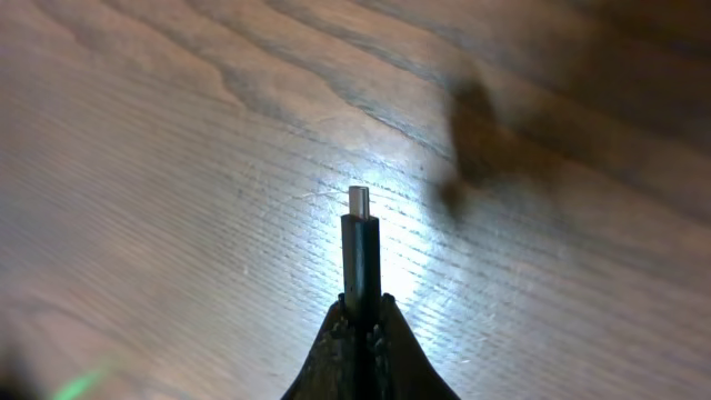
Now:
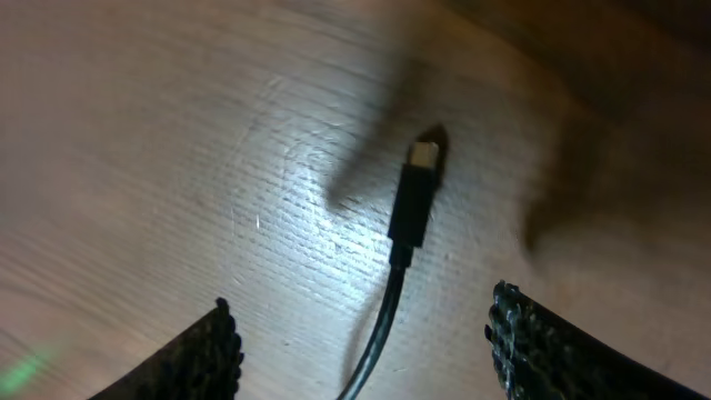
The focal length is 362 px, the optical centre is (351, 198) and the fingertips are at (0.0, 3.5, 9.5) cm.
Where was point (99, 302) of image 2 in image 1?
[131, 330]
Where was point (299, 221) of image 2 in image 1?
[275, 270]
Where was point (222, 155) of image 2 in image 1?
[218, 215]
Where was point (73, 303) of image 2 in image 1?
[111, 330]
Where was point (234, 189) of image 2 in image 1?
[228, 242]
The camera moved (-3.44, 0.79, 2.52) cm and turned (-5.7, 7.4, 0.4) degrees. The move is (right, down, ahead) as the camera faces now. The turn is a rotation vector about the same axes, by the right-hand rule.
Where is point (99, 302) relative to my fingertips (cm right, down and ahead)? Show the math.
Match in image 1: (131, 330)
Lens distortion: small
Corrected for the turn = (131, 330) rotated by (5.7, -7.4, -0.4) degrees = (71, 302)
Disparity in x = 71 - 99 = -28 px
Pixels from centre = 71 - 351 = -280 px
Depth = (focal length · move right - pixels from centre · move ahead) / disparity = (362 · (-3.44) - (-280) · 2.52) / (-28) = (-1245.28 - (-705.6)) / (-28) = -539.68 / (-28) = 19.3 cm
Right of the camera ≈ -13.6 cm
Down from the camera ≈ 5.7 cm
From the fingertips = (right, down, depth) - fingertips = (-13.6, 5.7, 19.3) - (0.0, 3.5, 9.5) = (-13.6, 2.2, 9.8) cm
If I closed now, would that point be between the fingertips? no
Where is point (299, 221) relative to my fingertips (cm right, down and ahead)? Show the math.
Match in image 1: (275, 270)
Lens distortion: small
Corrected for the turn = (275, 270) rotated by (5.7, -7.4, -0.4) degrees = (226, 236)
Disparity in x = 226 - 299 = -73 px
Pixels from centre = 226 - 351 = -125 px
Depth = (focal length · move right - pixels from centre · move ahead) / disparity = (362 · (-3.44) - (-125) · 2.52) / (-73) = (-1245.28 - (-315)) / (-73) = -930.28 / (-73) = 12.7 cm
Right of the camera = (x - centre x) · depth / focal length = (299 - 351) · 12.7 / 362 = -1.8 cm
Down from the camera = (y - centre y) · depth / focal length = (221 - 198) · 12.7 / 362 = 0.8 cm
From the fingertips = (right, down, depth) - fingertips = (-1.8, 0.8, 12.7) - (0.0, 3.5, 9.5) = (-1.8, -2.7, 3.2) cm
If I closed now, would that point be between the fingertips? no
